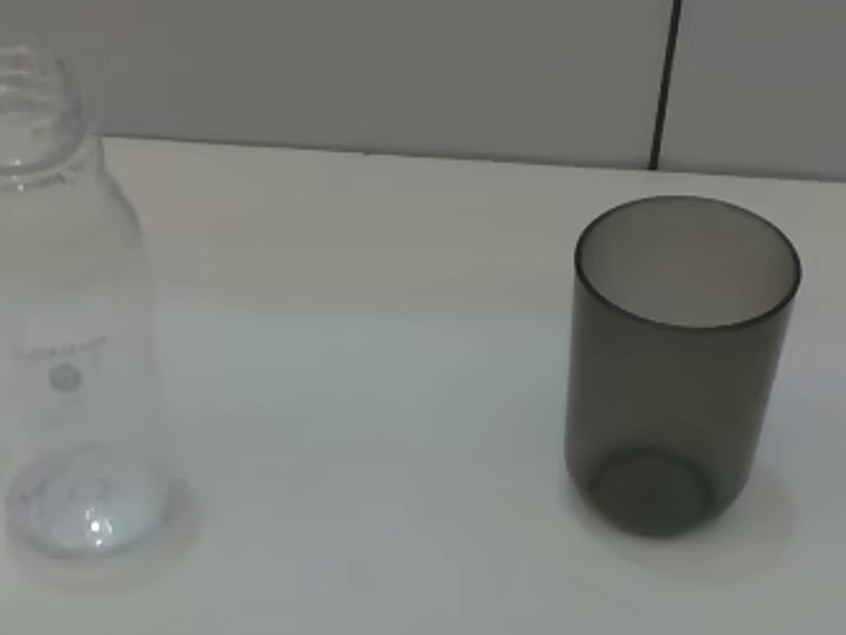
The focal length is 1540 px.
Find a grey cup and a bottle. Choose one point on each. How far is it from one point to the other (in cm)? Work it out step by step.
Grey cup: pixel (679, 361), depth ≈ 47.9 cm
Bottle: pixel (54, 316), depth ≈ 44.5 cm
Offset across the image ≈ 18.5 cm
Depth offset = 47.9 - 44.5 = 3.4 cm
Distance = sqrt(offset across the image^2 + depth offset^2) = sqrt(18.5^2 + 3.4^2) = 18.8 cm
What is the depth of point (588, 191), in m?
0.689
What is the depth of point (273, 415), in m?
0.574
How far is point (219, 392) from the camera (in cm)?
58.2
